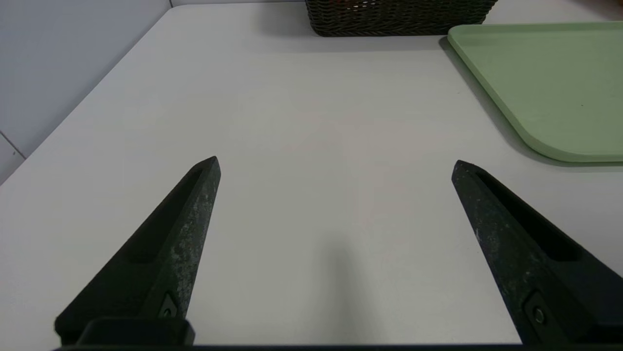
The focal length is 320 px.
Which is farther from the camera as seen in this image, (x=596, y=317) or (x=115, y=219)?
(x=115, y=219)

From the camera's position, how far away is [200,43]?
0.43 meters

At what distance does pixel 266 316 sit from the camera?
0.17 meters

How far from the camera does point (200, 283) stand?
0.18 metres

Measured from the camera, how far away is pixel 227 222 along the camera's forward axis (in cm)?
21.6

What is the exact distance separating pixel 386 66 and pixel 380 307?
0.951 feet

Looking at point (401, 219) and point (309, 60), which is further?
point (309, 60)

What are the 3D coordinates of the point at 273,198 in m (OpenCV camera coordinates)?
(-0.027, 0.015, 0.230)

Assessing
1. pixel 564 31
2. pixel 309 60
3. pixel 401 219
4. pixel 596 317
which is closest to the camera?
pixel 596 317

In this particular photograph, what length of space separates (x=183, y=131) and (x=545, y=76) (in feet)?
1.26

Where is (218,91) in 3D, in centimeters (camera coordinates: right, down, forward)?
(-10.1, -9.4, 34.1)

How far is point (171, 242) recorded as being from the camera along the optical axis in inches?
3.11

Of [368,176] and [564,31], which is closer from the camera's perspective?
[368,176]

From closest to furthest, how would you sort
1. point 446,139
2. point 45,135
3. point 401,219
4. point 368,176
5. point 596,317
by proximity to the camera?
1. point 596,317
2. point 401,219
3. point 368,176
4. point 446,139
5. point 45,135

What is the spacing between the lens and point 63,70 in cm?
31.9

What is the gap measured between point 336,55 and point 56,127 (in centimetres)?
31.6

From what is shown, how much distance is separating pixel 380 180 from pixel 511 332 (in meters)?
0.12

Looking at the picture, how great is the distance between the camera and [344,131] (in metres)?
0.28

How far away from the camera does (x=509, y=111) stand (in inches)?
11.05

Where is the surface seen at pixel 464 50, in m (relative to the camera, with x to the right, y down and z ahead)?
(0.178, -0.148, 0.362)

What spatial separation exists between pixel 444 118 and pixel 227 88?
0.23 m

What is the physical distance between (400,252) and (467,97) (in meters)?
0.21

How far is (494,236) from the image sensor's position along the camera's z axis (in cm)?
9.6
